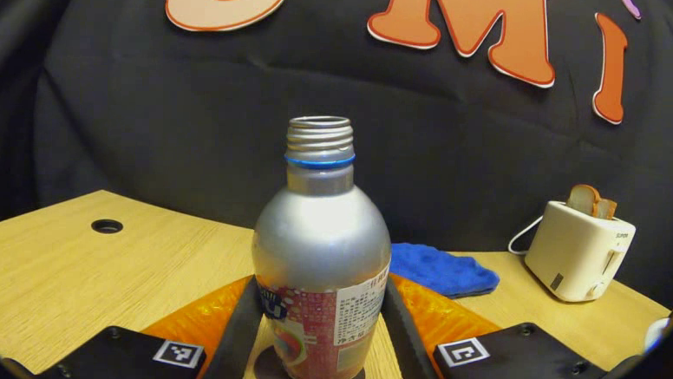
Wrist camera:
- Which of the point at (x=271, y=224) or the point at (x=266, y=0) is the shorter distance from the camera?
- the point at (x=271, y=224)
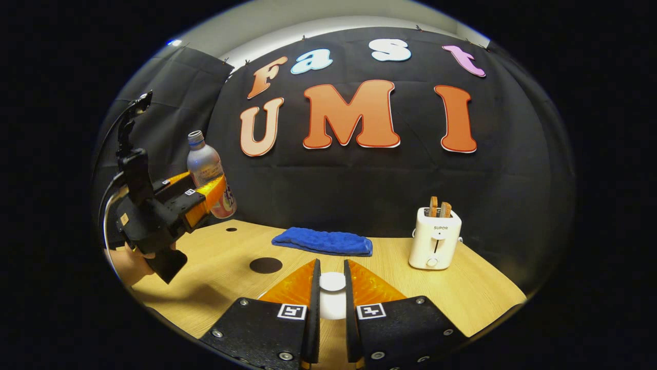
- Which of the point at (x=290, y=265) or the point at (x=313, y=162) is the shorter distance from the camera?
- the point at (x=290, y=265)
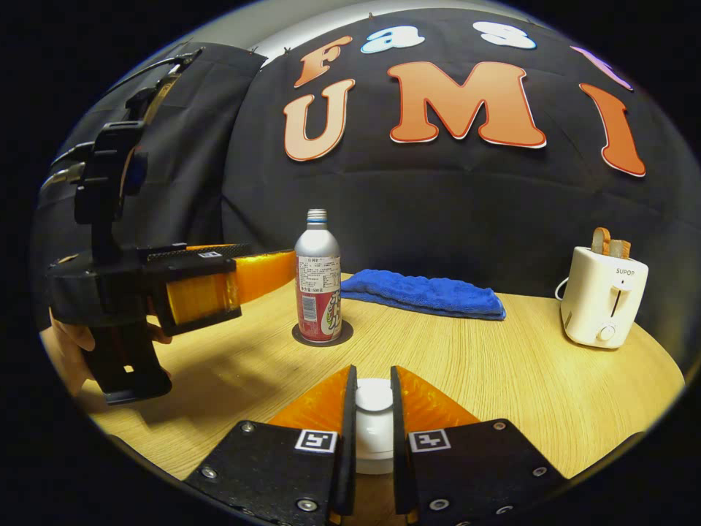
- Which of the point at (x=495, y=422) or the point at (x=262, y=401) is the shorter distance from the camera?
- the point at (x=495, y=422)
